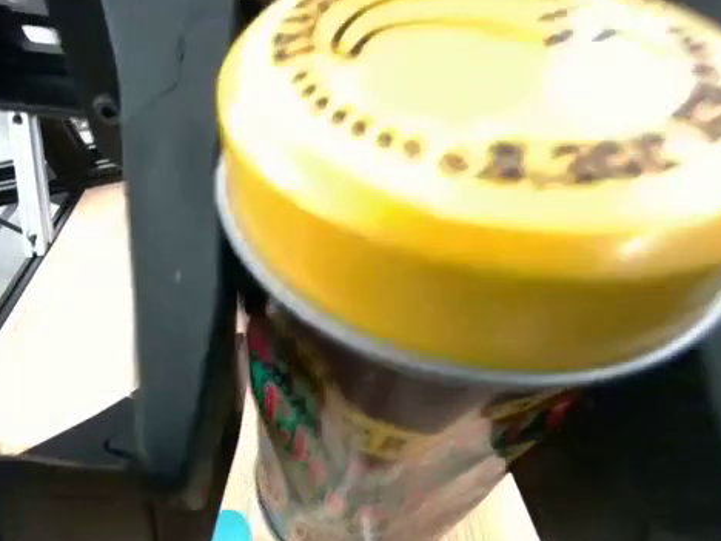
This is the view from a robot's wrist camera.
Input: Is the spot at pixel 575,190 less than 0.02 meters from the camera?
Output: Nope.
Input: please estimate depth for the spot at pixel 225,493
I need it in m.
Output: 0.254 meters.
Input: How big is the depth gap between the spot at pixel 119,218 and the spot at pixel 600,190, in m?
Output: 0.436 meters.
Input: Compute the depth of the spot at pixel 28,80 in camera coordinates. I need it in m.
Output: 0.103 meters.
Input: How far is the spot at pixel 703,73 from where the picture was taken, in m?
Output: 0.038 meters.
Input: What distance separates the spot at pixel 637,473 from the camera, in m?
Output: 0.065 meters.
